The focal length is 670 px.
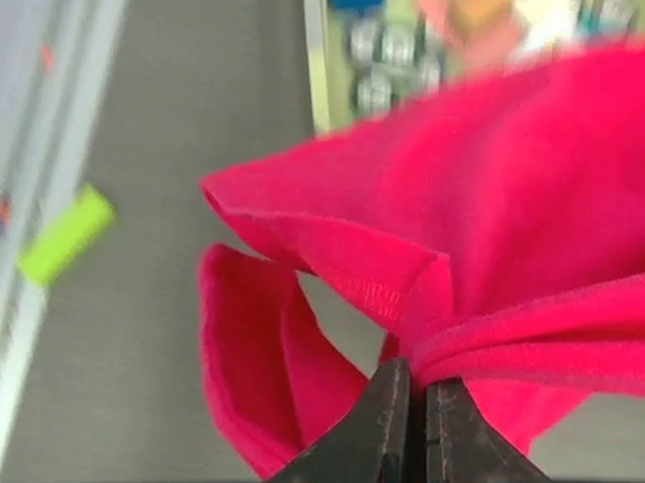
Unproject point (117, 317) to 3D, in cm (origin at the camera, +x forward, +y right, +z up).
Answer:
(51.0, -14.5, -5.6)

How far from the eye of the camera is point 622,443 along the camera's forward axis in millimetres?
470

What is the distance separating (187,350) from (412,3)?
1.057 ft

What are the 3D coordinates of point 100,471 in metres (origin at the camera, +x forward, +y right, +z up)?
(0.486, -0.153, -0.162)

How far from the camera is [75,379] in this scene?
0.501m

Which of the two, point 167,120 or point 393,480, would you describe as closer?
point 393,480

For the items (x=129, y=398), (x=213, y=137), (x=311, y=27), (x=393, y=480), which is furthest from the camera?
(x=213, y=137)

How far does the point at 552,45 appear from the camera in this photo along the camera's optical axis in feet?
1.726

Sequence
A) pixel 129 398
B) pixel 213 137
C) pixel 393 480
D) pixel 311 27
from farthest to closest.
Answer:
pixel 213 137, pixel 129 398, pixel 311 27, pixel 393 480

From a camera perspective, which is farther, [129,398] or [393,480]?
[129,398]

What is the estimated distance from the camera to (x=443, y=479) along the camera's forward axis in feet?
0.256

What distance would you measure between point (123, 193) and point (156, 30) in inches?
5.25

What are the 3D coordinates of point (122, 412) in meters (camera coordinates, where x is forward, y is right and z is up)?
(0.494, -0.140, -0.122)

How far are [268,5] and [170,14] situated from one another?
0.076 m

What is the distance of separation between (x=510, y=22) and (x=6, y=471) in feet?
1.637

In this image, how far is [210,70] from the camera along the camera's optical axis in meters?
0.551

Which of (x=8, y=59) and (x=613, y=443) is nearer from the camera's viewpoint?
(x=613, y=443)

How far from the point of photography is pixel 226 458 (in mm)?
483

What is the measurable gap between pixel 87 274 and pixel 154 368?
3.36 inches

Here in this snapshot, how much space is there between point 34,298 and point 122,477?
5.63 inches

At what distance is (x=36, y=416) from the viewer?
0.497m

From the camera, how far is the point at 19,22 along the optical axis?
1.910 feet

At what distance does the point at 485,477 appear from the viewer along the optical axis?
78mm
